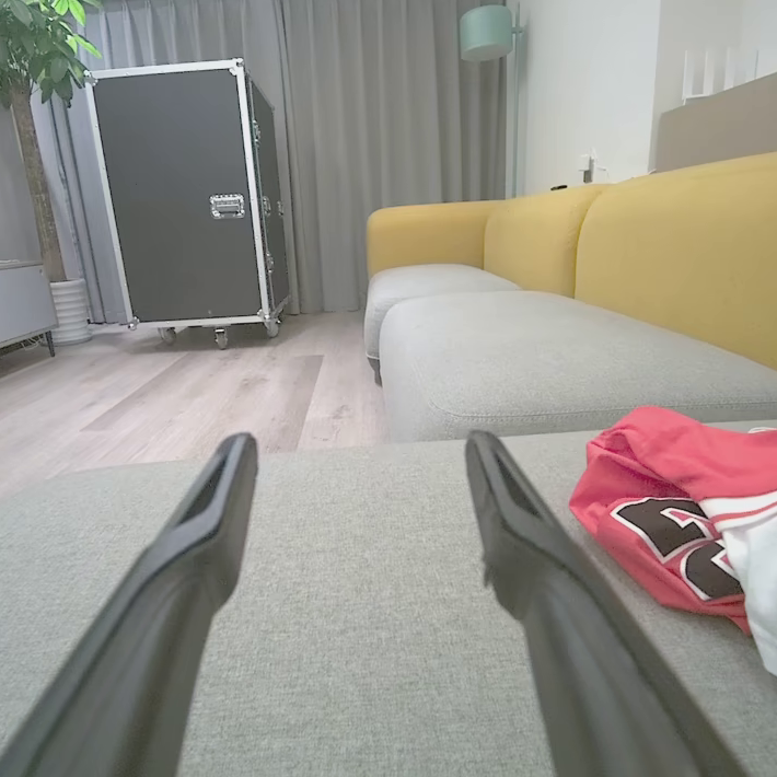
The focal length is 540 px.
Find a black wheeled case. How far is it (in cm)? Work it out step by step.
Pixel: (182, 197)
Edge pixels: (176, 65), (205, 327)
Size in pixels = sqrt((205 - 176)^2 + (327 - 65)^2) = 264 px
True size: about 119.0 cm
Distance from the camera = focal length * true size / size in pixels = 540 * 119.0 / 264 = 243.4 cm
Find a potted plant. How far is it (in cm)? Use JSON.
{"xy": [8, 32], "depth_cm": 253.7}
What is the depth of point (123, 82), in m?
2.369
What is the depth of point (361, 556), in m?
0.327
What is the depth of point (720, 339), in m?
0.992
